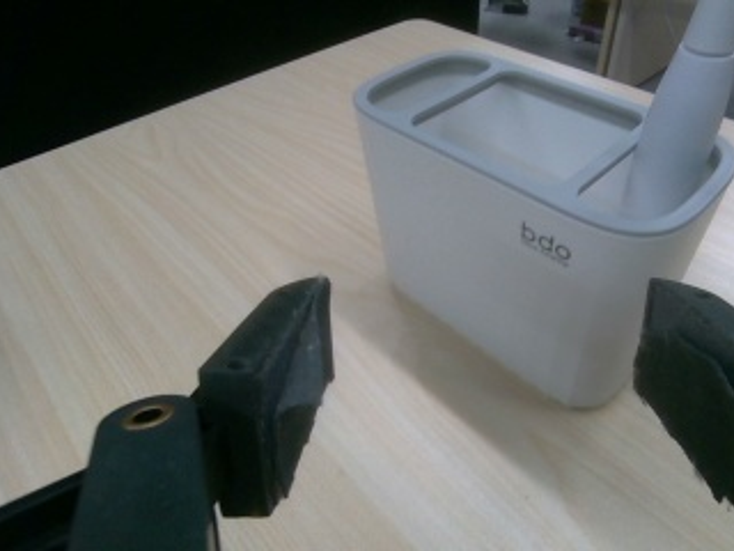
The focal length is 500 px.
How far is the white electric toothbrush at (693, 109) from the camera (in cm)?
15.2
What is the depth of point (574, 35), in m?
2.106
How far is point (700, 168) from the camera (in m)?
0.171
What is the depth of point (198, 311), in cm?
28.3
